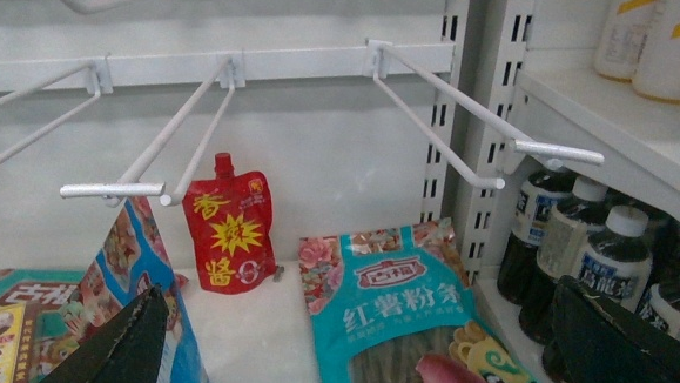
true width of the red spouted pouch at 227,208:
9.3 centimeters
